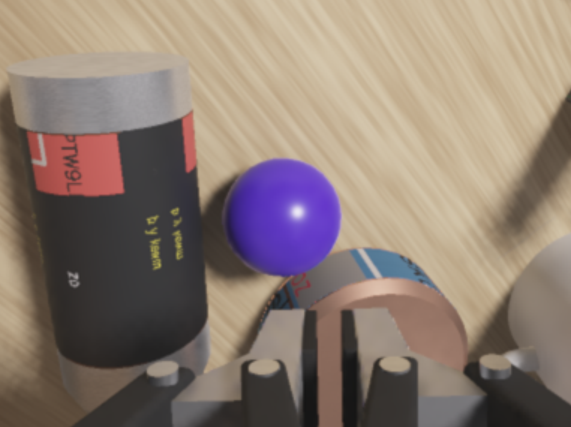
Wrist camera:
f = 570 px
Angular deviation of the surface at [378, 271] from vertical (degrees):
1 deg
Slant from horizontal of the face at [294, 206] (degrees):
33 deg
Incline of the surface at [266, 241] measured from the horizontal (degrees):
25 deg
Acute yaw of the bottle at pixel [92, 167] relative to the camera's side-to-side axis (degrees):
88 deg
